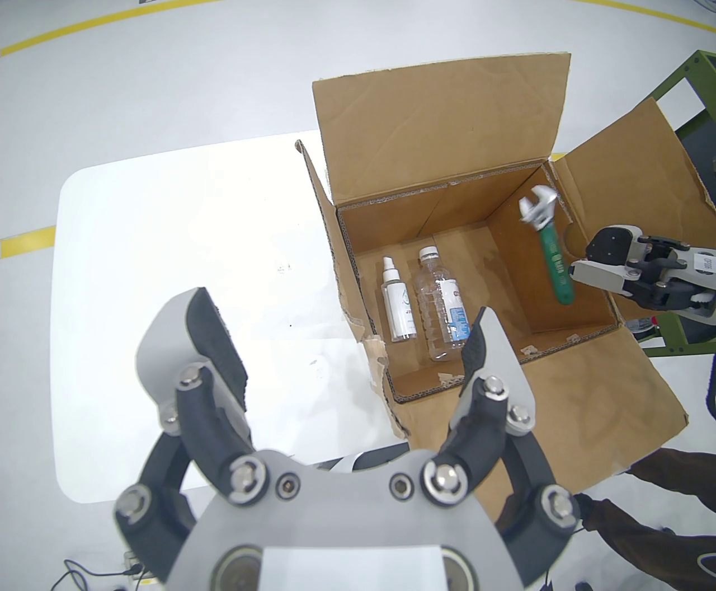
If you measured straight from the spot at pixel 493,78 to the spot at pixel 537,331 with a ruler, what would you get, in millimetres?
379 mm
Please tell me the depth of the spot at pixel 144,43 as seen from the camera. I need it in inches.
52.1 in
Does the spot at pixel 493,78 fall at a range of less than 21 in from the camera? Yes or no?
yes
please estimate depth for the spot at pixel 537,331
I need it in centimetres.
44.4 cm
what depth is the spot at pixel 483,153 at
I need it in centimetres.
32.2 cm
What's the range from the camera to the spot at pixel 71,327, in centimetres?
42.1 cm
